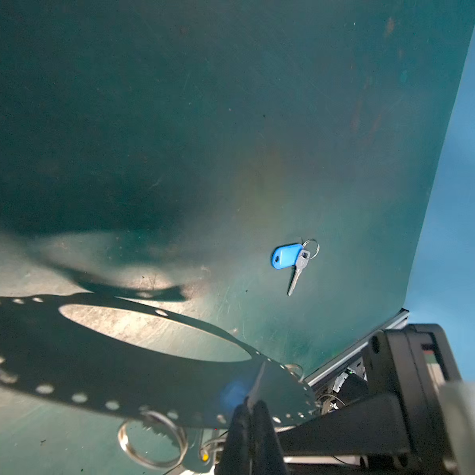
how far ahead of the gripper tips is the blue-tagged key at (x=287, y=256) along its axis
Measure in cm.
Answer:
About 19.8cm along the axis.
Identify whether the blue-tagged key at (x=287, y=256) is left or right of the gripper in the image.
Answer:
That's right.
